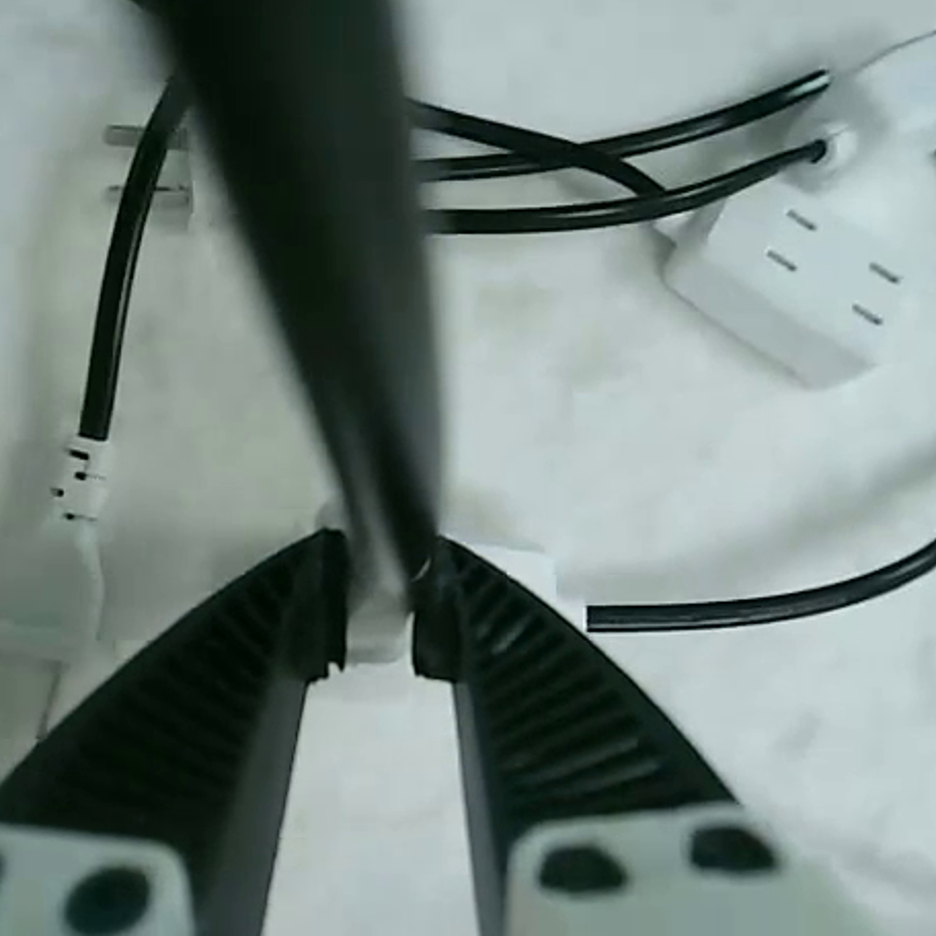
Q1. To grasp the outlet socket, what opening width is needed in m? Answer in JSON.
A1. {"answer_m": 0.034}

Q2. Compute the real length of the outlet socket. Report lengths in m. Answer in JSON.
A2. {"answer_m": 0.049}

